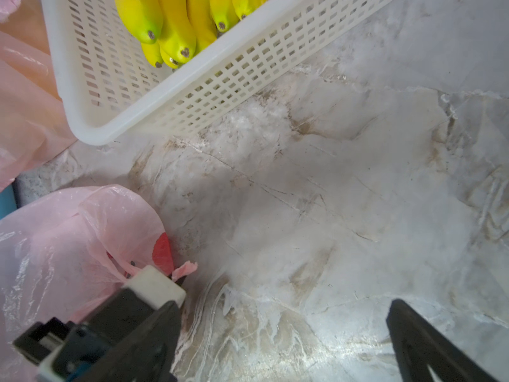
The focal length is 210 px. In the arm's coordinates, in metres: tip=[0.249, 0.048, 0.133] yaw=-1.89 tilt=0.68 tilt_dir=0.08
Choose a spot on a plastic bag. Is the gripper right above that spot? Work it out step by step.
Plastic bag: pixel (61, 250)
Where the gripper would land: (323, 266)
Offset right in the picture: about -0.354 m
Offset up in the picture: about 0.002 m
Picture right, in the arm's axes = (cos(yaw), sin(yaw)) = (cos(-1.89), sin(-1.89)) = (-0.314, -0.949)
Picture up, in the arm's axes = (-sin(yaw), cos(yaw)) = (0.949, -0.314)
Move = offset right * picture right + offset up * picture up = -0.354 * (-0.314, -0.949) + 0.002 * (0.949, -0.314) = (0.113, 0.335) m
Goal = tip + move = (0.249, 0.048) + (0.113, 0.335) = (0.362, 0.383) m
Distance to move = sqrt(0.113^2 + 0.335^2) = 0.354 m
Lined up (within 0.02 m)? 0.354 >= 0.02, so no
